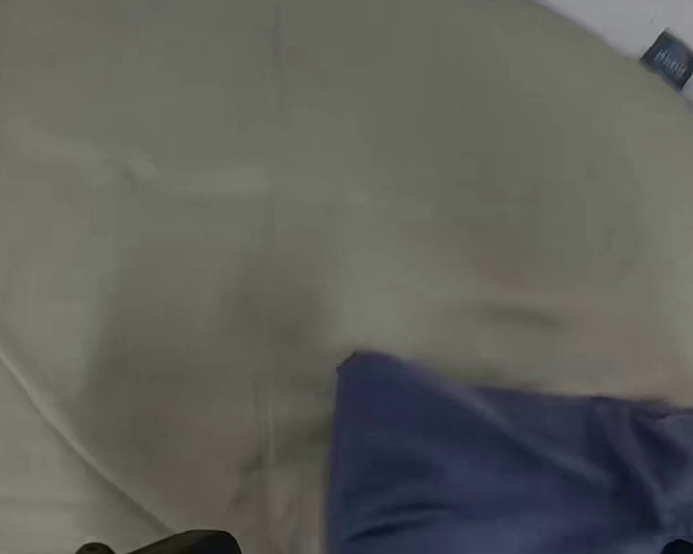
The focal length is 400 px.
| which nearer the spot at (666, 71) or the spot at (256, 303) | spot at (256, 303) |
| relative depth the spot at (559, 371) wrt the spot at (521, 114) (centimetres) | -14.2 |
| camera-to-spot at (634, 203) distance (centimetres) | 30.8 |
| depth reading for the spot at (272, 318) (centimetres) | 17.9 |
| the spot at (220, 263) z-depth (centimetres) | 18.9 |
